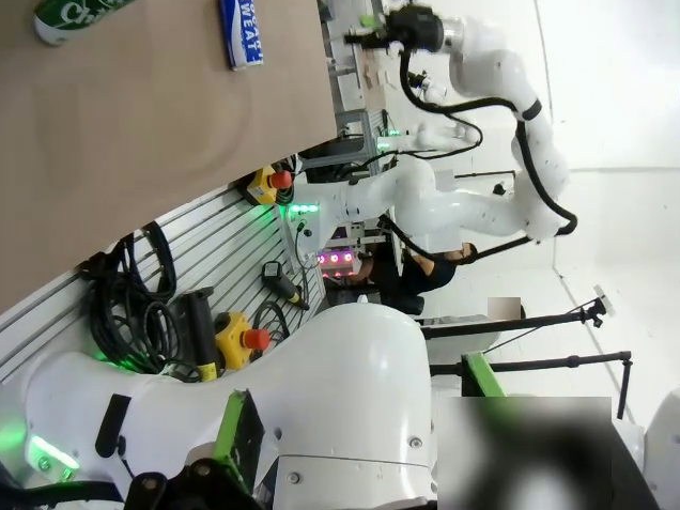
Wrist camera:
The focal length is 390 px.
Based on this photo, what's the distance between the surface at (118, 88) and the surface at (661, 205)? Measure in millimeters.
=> 5646mm
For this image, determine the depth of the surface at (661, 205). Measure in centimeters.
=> 379.6cm
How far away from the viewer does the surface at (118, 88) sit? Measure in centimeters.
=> 32.8cm
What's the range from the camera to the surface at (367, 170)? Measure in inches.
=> 108.6in
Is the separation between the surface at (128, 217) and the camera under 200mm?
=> no
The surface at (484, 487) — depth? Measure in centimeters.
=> 7.4cm
